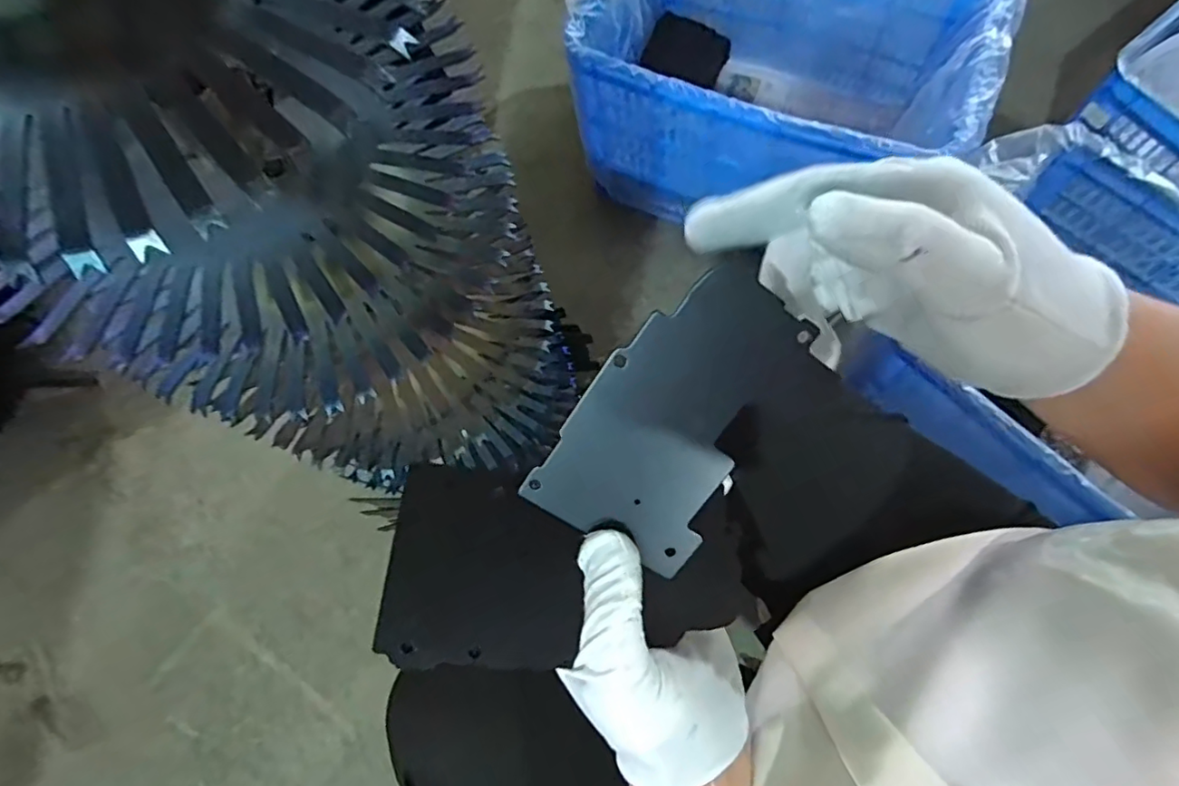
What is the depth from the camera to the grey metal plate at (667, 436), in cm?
20.2
